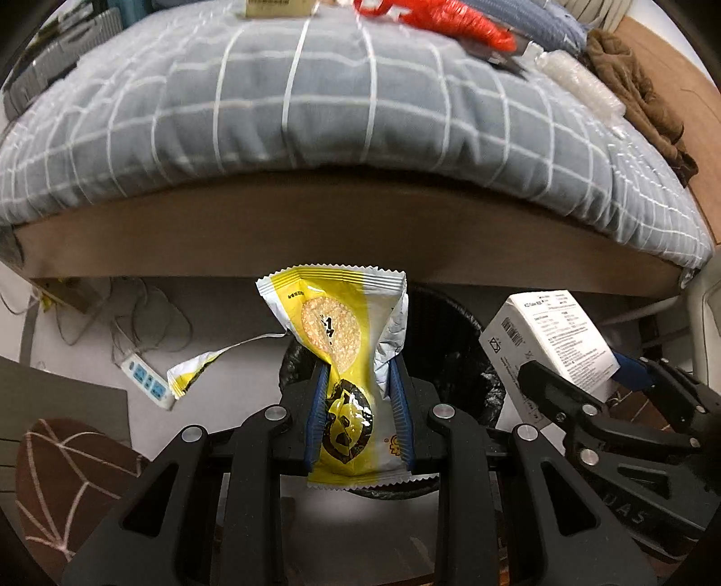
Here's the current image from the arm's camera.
How far into the scene is point (x=537, y=139), counting from the camera?
roughly 5.8 inches
What distance is point (x=235, y=301) from the camera at?
roughly 23.0 inches
Next, the distance between point (x=317, y=225) and point (x=537, y=139).
roughly 8.0 inches
